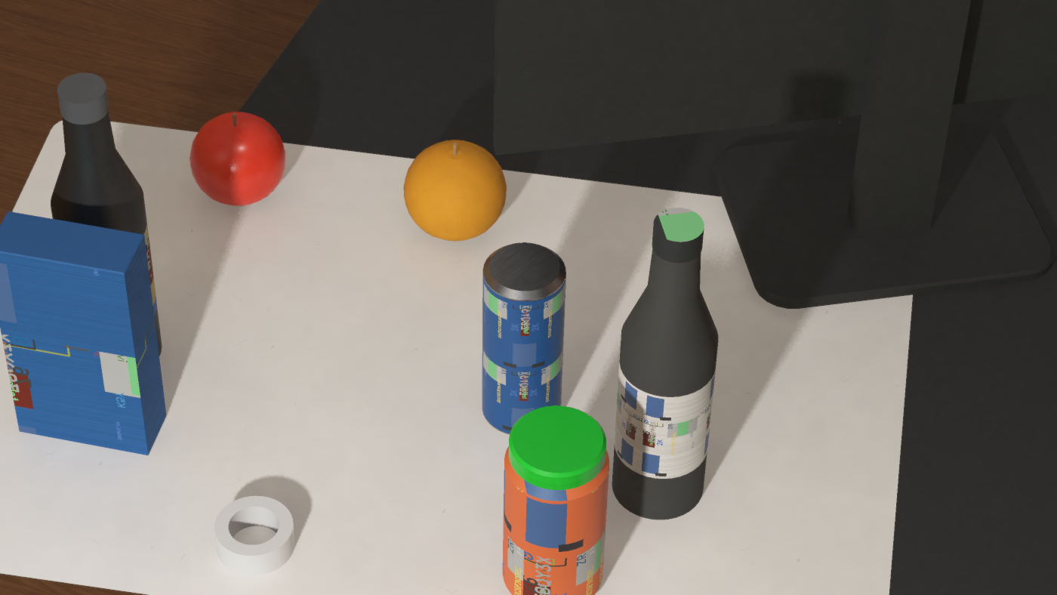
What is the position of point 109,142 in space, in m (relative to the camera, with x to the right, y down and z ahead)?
(-0.264, -0.098, 1.563)

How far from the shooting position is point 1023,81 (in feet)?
5.705

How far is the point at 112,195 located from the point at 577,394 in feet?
1.118

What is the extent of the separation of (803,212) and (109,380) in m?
0.527

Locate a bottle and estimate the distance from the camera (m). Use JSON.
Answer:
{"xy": [666, 378], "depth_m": 1.506}

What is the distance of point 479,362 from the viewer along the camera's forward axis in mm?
1697

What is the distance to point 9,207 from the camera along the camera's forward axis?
2.711 metres

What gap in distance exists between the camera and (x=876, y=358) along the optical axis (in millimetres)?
1707

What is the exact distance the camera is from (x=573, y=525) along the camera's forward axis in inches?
58.30

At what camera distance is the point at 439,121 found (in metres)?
1.881

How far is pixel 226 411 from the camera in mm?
1659

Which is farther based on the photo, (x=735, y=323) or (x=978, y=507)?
(x=735, y=323)

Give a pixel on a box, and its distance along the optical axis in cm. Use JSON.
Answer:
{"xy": [80, 333], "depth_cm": 156.1}

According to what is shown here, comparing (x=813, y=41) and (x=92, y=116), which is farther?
(x=813, y=41)

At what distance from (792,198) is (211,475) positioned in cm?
48.2

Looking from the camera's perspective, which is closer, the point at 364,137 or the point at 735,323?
the point at 735,323

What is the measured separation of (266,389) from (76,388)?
138 millimetres

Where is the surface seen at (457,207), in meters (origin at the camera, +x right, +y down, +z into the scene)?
(-0.050, -0.063, 1.738)

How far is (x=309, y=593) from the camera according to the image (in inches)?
60.99
